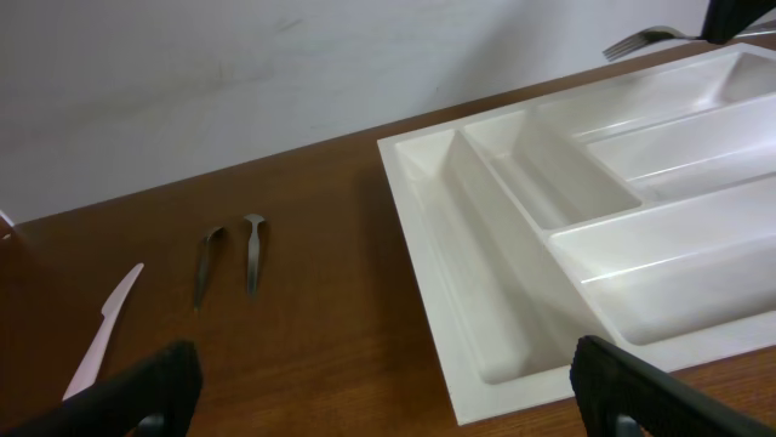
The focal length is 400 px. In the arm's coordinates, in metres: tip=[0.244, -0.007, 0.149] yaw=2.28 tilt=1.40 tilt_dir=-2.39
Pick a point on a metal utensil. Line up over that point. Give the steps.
Metal utensil: at (251, 217)
Where the gripper would land: below the picture
Gap right in the picture: about -0.206 m
Gap up in the picture: about 0.328 m
Picture right, in the arm's axes = (cos(yaw), sin(yaw)) = (cos(2.28), sin(2.28)) = (-0.651, 0.759)
Picture up, in the arm's axes = (-sin(yaw), cos(yaw)) = (-0.759, -0.651)
Move = gap right * picture right + gap up * picture up = -0.206 * (-0.651, 0.759) + 0.328 * (-0.759, -0.651) = (-0.115, -0.370) m
New position = tip + move = (0.244, -0.007) + (-0.115, -0.370) = (0.129, -0.377) m
Distance to move = sqrt((-0.115)^2 + (-0.370)^2) = 0.387 m
Lined up to begin with (within 0.02 m)? 0.387 >= 0.02, so no
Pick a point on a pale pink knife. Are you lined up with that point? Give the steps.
Pale pink knife: at (85, 376)
Where the gripper would land: below the picture
Gap right in the picture: about -0.298 m
Gap up in the picture: about 0.129 m
Picture right, in the arm's axes = (cos(yaw), sin(yaw)) = (cos(2.28), sin(2.28)) = (-0.651, 0.759)
Picture up, in the arm's axes = (-sin(yaw), cos(yaw)) = (-0.759, -0.651)
Move = gap right * picture right + gap up * picture up = -0.298 * (-0.651, 0.759) + 0.129 * (-0.759, -0.651) = (0.096, -0.310) m
New position = tip + move = (0.244, -0.007) + (0.096, -0.310) = (0.340, -0.317) m
Distance to move = sqrt(0.096^2 + (-0.310)^2) = 0.325 m
Lined up (within 0.02 m)? 0.325 >= 0.02, so no
